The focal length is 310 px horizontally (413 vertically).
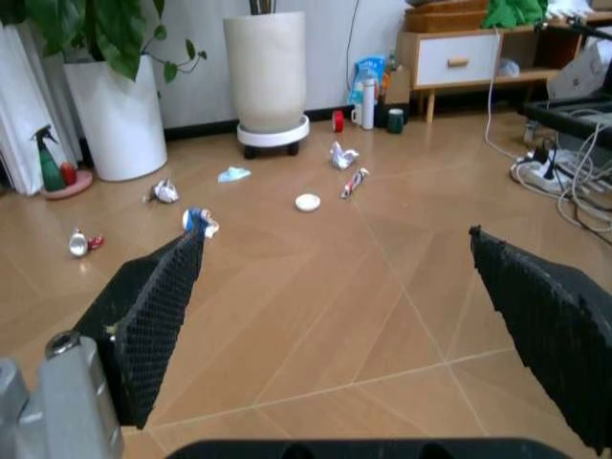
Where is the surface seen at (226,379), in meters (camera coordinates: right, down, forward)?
(-0.159, 0.226, 0.633)

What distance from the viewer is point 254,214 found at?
1.161 metres

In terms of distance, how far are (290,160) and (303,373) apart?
3.496ft

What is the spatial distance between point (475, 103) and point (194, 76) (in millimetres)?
1908

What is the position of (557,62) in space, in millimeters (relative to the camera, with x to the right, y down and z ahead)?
(1530, -764, 1848)

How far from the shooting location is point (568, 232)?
931 mm

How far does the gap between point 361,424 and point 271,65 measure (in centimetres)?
123.7

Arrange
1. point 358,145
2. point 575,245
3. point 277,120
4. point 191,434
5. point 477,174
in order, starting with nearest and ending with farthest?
point 191,434 → point 575,245 → point 477,174 → point 277,120 → point 358,145

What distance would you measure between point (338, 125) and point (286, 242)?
1.008 meters

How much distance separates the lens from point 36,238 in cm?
113.5

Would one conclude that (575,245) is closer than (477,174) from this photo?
Yes

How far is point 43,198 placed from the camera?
1411 mm

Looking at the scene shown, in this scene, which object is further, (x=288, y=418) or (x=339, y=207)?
(x=339, y=207)

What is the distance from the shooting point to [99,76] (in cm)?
133.4

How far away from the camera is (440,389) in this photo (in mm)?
585

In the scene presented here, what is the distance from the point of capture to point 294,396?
59.5 cm

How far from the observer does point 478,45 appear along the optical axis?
67.31 inches

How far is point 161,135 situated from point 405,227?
129.8 centimetres

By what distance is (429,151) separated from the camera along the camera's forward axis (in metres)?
1.527

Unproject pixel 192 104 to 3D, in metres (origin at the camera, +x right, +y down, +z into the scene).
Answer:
(-0.700, -0.602, 1.950)

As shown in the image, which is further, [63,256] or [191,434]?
[63,256]

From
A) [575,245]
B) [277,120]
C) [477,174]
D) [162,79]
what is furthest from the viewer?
[162,79]

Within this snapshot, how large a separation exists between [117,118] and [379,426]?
4.822 feet
